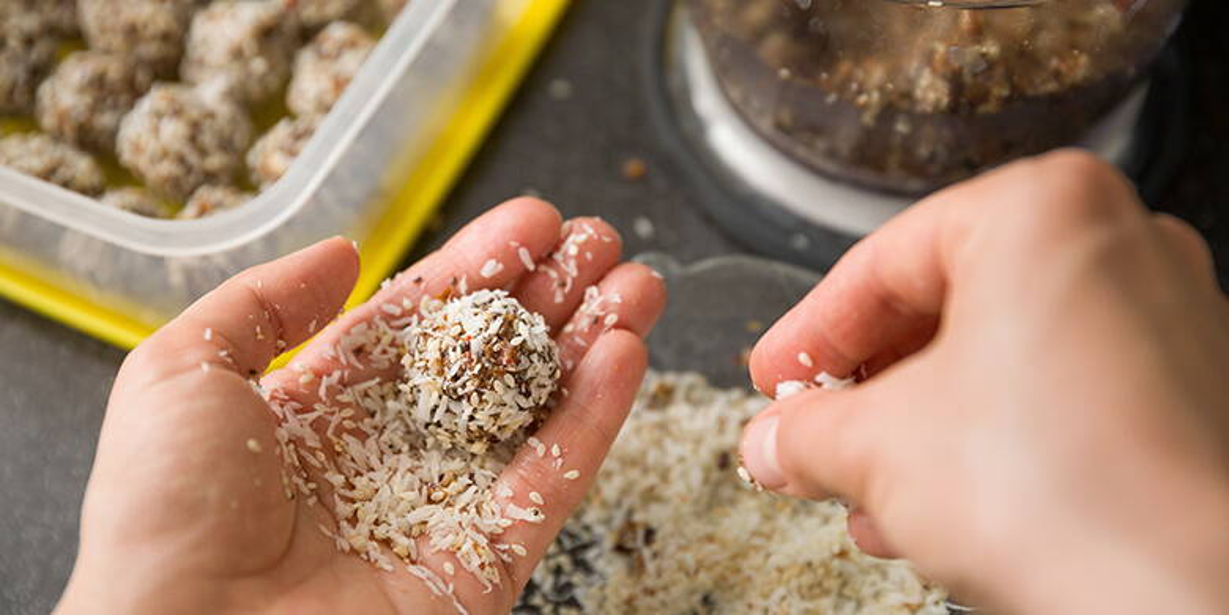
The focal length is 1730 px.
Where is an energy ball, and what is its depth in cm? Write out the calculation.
Pixel: (478, 369)
Endpoints: (423, 431), (531, 313)
Apparent size = √((531 - 423)² + (431 - 313)²) = 160 px
Physical size ≈ 3.1 cm
Distance = focal length · physical size / apparent size = 1730 · 3.1 / 160 = 33.5 cm
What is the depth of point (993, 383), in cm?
25.1
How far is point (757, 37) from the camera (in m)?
0.380
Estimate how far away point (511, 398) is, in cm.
33.2
